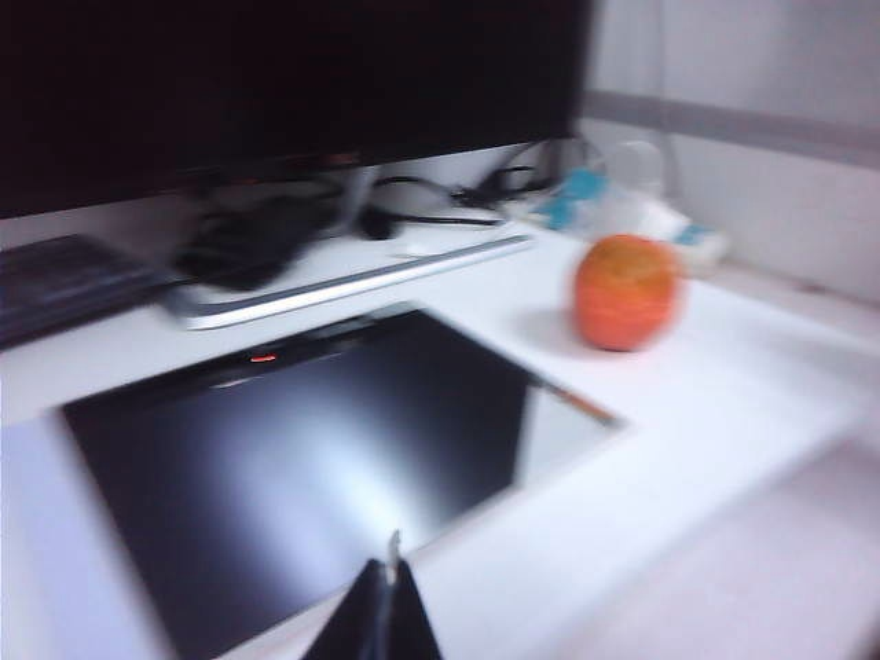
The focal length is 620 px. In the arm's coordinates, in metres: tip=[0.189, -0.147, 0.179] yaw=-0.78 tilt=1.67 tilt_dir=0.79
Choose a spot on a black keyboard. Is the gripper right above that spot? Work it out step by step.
Black keyboard: pixel (62, 282)
Spot straight below the gripper: below the image
Error right in the image ≈ -0.251 m
Error up in the image ≈ 0.325 m
Image right, in the arm's axes = (cos(yaw), sin(yaw)) = (cos(-0.78), sin(-0.78)) = (0.711, -0.703)
Image up, in the arm's axes = (-sin(yaw), cos(yaw)) = (0.703, 0.711)
Move = error right × image right + error up × image up = -0.251 × (0.711, -0.703) + 0.325 × (0.703, 0.711) = (0.050, 0.408) m
New position = tip + move = (0.189, -0.147) + (0.050, 0.408) = (0.239, 0.261) m
Distance to move = √(0.050² + 0.408²) = 0.411 m
Lined up (within 0.02 m)? 0.411 ≥ 0.02, so no
